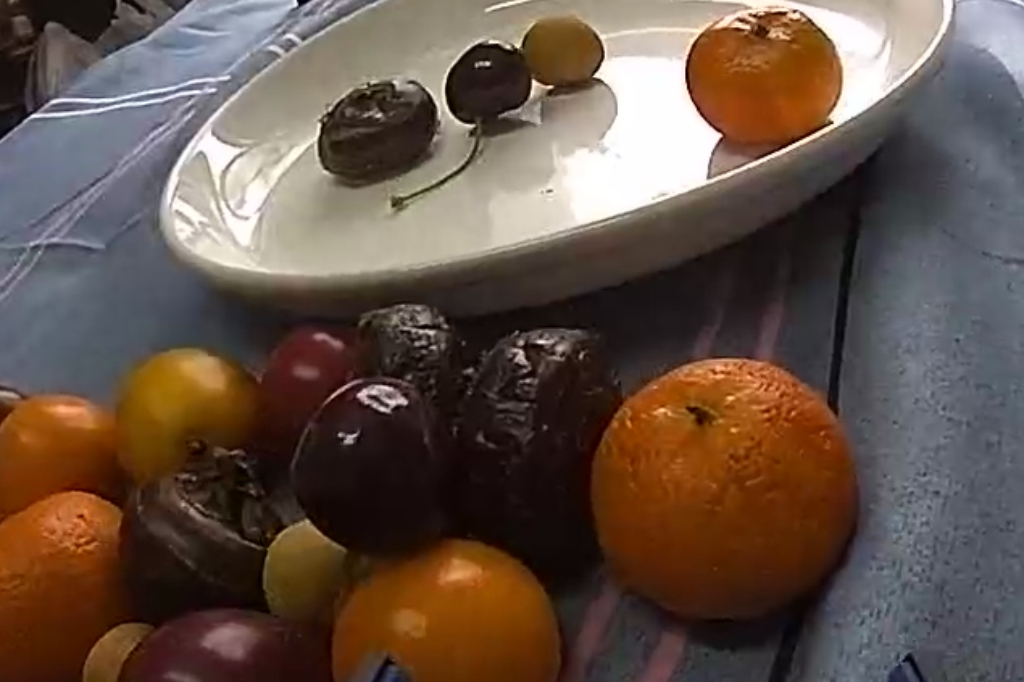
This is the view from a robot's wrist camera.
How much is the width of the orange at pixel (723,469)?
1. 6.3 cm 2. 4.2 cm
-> 2.
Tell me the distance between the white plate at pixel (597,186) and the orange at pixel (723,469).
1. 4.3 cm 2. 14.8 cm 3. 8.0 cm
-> 2.
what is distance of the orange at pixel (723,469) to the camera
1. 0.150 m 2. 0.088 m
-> 1.
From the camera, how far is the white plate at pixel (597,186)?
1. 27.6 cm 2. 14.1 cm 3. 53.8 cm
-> 1.
